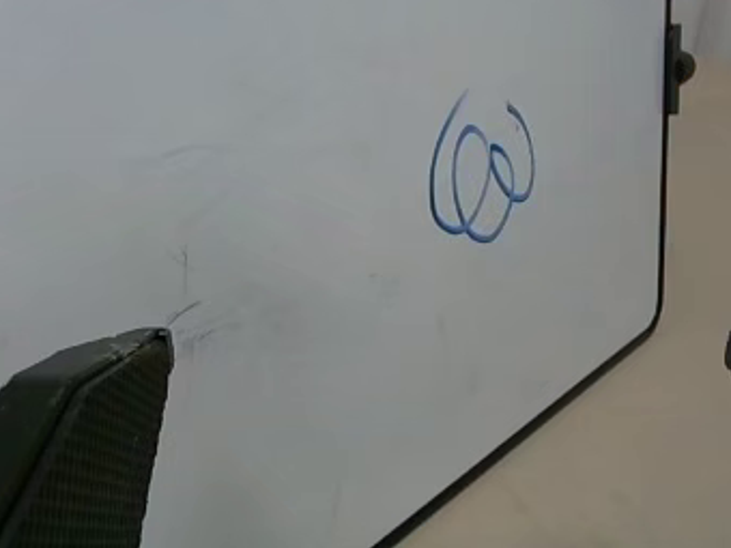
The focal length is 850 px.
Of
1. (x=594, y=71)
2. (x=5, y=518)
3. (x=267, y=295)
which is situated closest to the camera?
(x=5, y=518)

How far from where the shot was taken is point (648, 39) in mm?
275

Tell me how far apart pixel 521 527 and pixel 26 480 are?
18.3cm

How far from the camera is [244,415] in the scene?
17.2 cm

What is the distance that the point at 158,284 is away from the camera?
15.3 centimetres

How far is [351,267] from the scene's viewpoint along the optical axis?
0.190 metres

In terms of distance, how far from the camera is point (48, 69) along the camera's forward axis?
0.435ft

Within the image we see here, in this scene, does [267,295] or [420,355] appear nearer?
[267,295]

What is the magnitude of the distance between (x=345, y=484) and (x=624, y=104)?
0.154 metres

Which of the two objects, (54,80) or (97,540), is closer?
(97,540)

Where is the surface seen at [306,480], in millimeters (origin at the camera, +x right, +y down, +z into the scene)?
(-13, 46, 189)

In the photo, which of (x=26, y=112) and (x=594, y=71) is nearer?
(x=26, y=112)

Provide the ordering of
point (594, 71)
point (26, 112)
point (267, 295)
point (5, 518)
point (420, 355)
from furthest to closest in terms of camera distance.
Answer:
1. point (594, 71)
2. point (420, 355)
3. point (267, 295)
4. point (26, 112)
5. point (5, 518)

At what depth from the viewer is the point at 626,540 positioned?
224mm

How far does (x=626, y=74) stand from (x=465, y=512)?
14.6cm

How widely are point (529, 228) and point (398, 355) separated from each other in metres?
0.062

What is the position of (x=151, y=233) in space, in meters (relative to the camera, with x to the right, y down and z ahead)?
(-0.038, -0.007, 0.150)

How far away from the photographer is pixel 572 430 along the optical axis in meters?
0.265

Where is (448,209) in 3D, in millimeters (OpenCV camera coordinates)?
(21, -16, 214)

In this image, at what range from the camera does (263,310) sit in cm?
17.3

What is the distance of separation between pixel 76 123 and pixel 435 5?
9.6 centimetres

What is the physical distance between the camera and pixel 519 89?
22.9 cm

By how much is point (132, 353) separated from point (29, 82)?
0.204ft
